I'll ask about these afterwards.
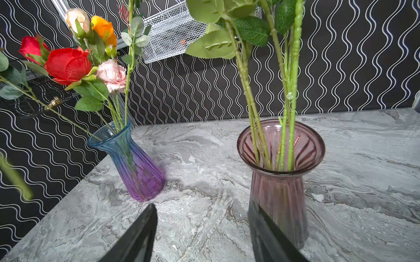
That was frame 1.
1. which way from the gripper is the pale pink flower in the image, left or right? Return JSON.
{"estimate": "left"}
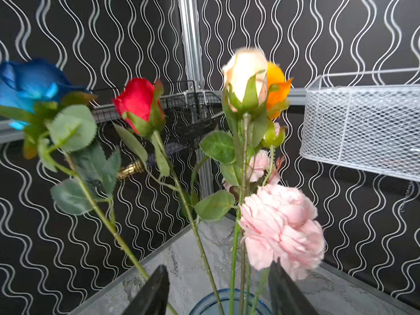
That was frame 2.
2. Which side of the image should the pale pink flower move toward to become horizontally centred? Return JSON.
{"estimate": "left"}
